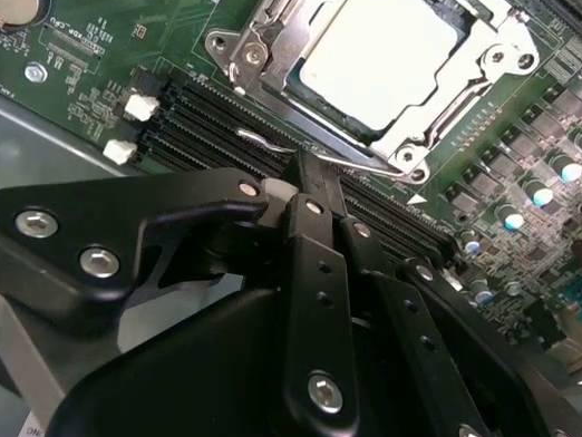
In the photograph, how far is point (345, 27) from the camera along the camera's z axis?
14.4cm

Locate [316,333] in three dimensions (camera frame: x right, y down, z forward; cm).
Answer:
(0.4, 2.0, 7.6)

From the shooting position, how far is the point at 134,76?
0.528 feet

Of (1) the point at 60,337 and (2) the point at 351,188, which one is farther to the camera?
(2) the point at 351,188

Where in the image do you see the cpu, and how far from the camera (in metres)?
(377, 51), 0.148 metres

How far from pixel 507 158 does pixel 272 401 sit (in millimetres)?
147

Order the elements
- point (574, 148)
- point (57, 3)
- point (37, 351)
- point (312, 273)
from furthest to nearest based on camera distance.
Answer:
point (574, 148) → point (57, 3) → point (312, 273) → point (37, 351)

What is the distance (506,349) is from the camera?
10.5 centimetres

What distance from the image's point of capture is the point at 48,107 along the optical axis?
168 millimetres

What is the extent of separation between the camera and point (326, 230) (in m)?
0.117

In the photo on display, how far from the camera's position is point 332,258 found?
10.1 cm

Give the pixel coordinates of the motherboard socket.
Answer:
(504, 47)

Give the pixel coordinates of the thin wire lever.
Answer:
[258, 138]

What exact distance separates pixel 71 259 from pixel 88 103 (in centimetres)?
11.8

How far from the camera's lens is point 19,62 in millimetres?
158

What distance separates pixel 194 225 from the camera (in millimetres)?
100

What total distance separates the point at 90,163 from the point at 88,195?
0.329ft

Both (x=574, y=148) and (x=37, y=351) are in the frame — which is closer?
(x=37, y=351)

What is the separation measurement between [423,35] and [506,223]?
90mm

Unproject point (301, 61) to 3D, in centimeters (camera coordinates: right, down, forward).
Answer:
(0.4, -5.5, 15.2)
